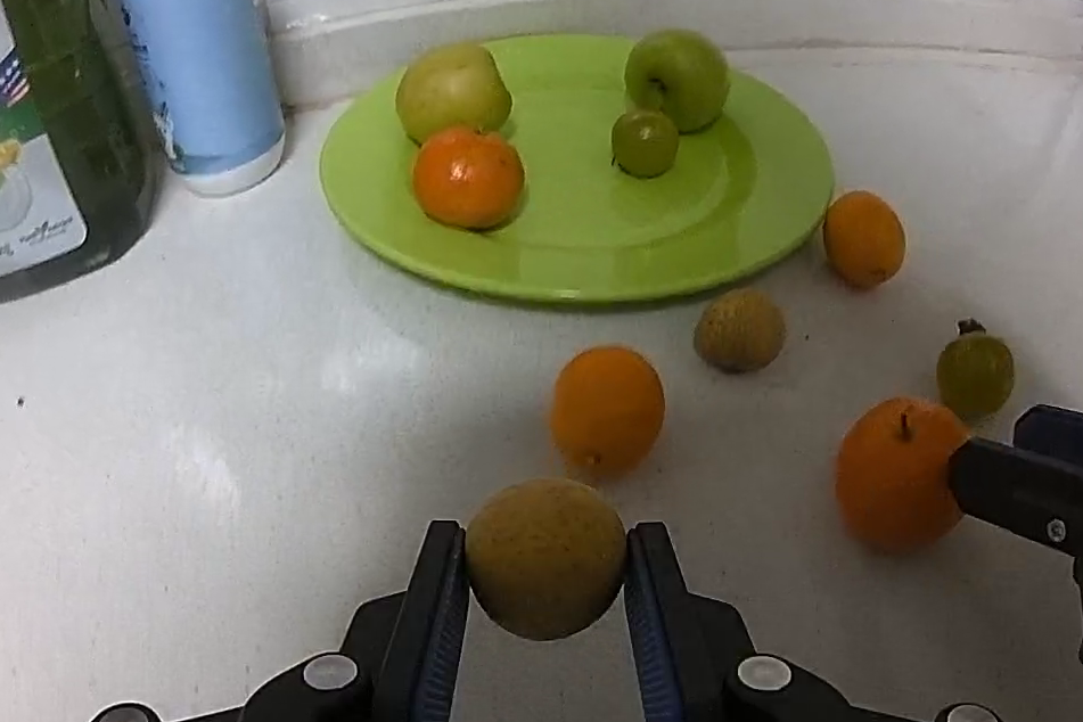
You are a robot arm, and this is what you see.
**I want to know how far the pump bottle near [198, 14] is from the green plate near [737, 241]. [millimetres] Digits only.**
230

**How wide does the hand have to open to take the mandarin near [469, 175]? [millimetres] Digits only.**
41

**how wide the small brown fruit near [546, 557] is? [millimetres] Digits only.**
25

**Distance between the small brown fruit near [546, 557] and the mandarin near [469, 175] please
[millimetres] Digits only.**
167

